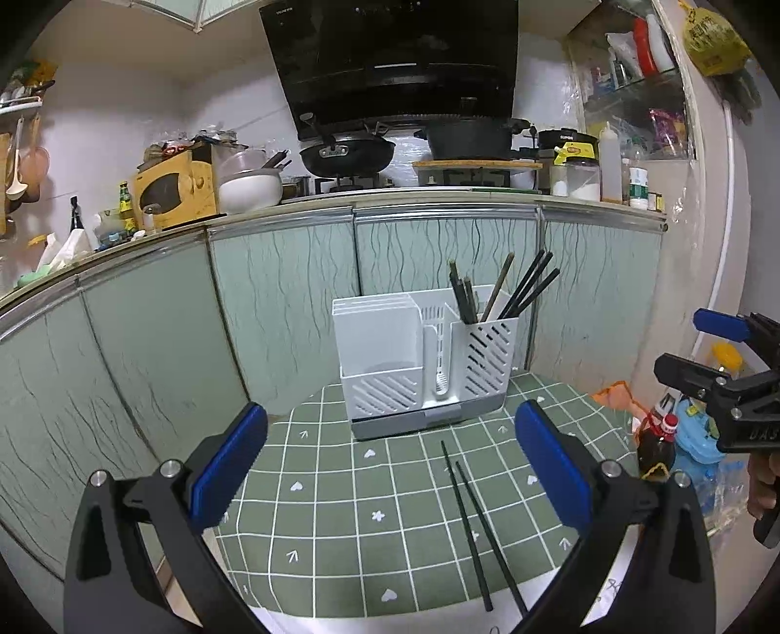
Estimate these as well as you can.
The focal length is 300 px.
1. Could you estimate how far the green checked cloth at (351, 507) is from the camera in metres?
~0.300 meters
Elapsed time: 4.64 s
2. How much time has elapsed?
4.64 seconds have elapsed.
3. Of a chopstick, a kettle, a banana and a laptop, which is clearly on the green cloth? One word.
Chopstick
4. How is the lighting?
Bright and fairly even
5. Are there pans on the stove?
Yes, there are dark pans on the stove.
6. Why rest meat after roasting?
To help it keep its juices
